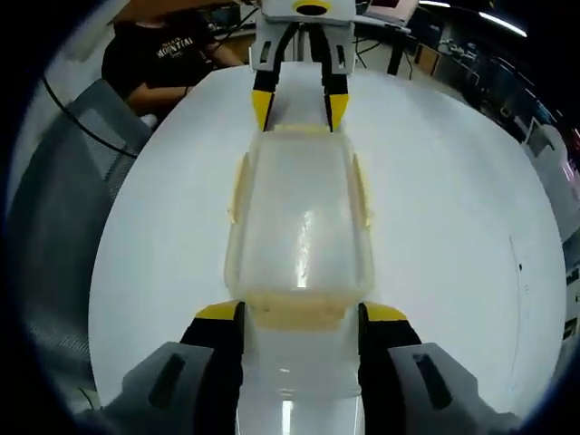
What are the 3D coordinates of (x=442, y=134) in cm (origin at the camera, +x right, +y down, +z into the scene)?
(24.6, -14.5, 23.0)

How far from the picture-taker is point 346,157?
0.190 m

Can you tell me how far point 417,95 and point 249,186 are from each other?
420mm

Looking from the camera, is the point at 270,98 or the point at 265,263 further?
the point at 270,98

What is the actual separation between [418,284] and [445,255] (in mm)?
46

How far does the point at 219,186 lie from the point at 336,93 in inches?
5.93

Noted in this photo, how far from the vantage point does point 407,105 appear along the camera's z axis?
264 mm

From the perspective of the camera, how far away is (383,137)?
211 mm

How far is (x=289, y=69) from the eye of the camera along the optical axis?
32.6 cm

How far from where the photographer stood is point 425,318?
117 mm

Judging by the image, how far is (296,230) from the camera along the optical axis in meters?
0.153

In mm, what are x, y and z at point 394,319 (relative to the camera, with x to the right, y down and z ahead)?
(51, 51, 81)

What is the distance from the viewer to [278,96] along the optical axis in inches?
10.12

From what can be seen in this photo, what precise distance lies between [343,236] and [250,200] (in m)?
0.085

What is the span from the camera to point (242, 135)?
0.690 feet

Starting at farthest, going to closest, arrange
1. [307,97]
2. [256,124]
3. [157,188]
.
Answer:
[307,97] → [256,124] → [157,188]

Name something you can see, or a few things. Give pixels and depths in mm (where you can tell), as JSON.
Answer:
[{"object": "chair", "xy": [63, 181]}, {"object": "container", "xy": [299, 227], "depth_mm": 154}, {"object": "black shirt", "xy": [163, 50]}, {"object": "end latch", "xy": [299, 313], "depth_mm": 123}]

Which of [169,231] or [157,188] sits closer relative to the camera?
[169,231]
